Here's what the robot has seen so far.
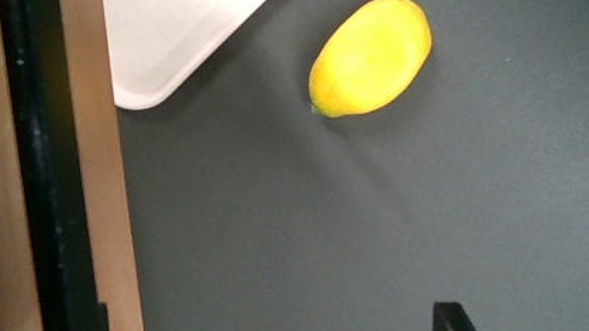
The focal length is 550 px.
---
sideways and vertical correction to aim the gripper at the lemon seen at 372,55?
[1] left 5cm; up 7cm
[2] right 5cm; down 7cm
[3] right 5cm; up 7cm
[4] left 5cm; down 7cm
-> [3]
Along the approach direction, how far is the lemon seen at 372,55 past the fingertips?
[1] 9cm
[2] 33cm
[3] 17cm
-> [3]
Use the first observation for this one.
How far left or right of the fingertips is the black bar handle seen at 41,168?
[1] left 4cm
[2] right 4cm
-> [1]
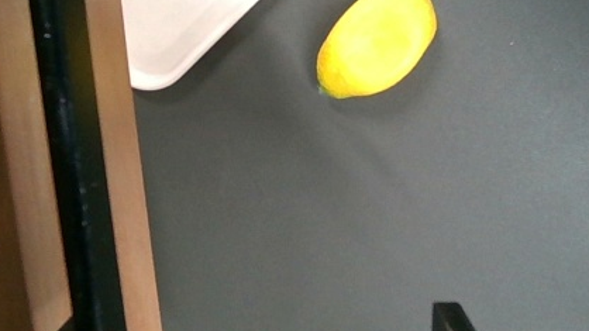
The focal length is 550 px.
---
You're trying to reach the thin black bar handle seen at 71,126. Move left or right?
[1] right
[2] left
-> [2]
